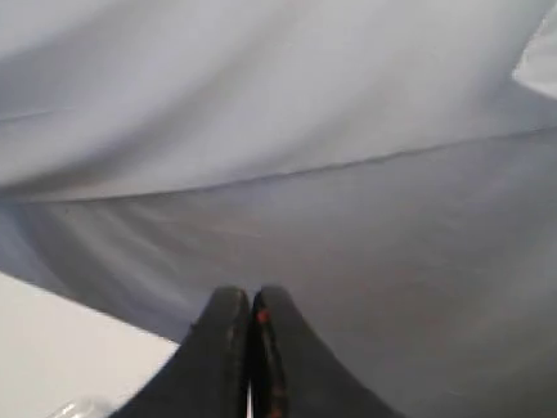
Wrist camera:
Report the depth value at the surface at column 182, row 283. -> approx. 1.4 metres
Estimate the true distance between the surface at column 355, row 341 and the surface at column 182, row 283. -> approx. 0.4 metres
For this image, determine the depth of the surface at column 183, row 279. -> approx. 1.4 metres
Say the depth of the surface at column 440, row 373. -> approx. 1.3 metres
